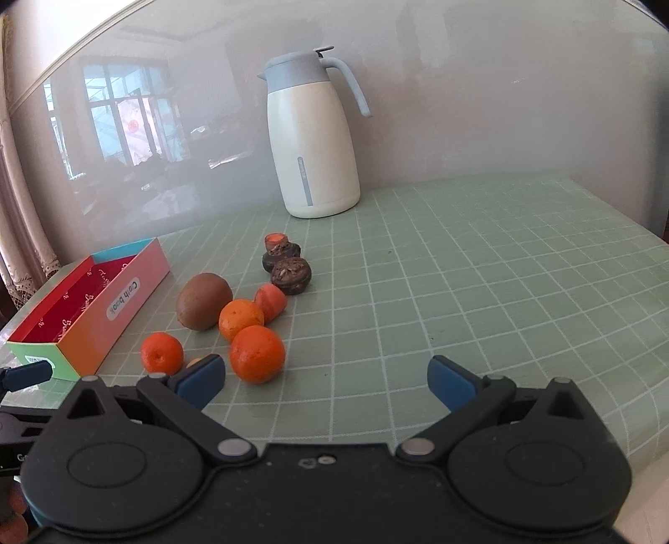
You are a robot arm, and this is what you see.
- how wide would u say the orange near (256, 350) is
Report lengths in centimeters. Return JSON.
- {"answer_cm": 4}
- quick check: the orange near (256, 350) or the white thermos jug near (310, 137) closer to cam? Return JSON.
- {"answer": "orange"}
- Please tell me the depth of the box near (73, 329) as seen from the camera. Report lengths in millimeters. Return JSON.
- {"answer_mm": 232}
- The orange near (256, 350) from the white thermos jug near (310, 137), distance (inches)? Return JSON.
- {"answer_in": 13}
